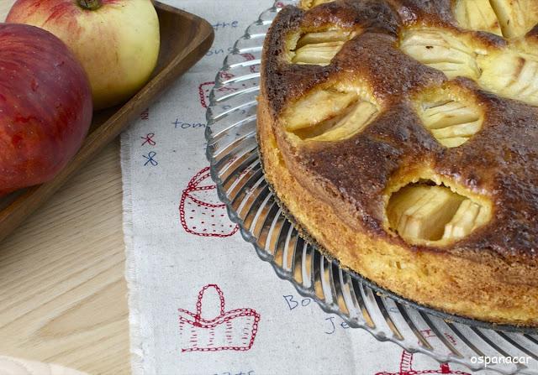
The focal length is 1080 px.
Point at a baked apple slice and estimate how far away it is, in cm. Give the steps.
Location: (440, 52)
Opposite edges: (403, 35), (479, 70)
Apparent size = sqrt((479 - 403)^2 + (70 - 35)^2) = 84 px
Actual size: about 5.0 cm
Distance = focal length * actual size / apparent size = 1080 * 5.0 / 84 = 64.3 cm
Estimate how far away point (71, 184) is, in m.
0.680
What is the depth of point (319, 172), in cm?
56.9
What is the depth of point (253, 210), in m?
0.620
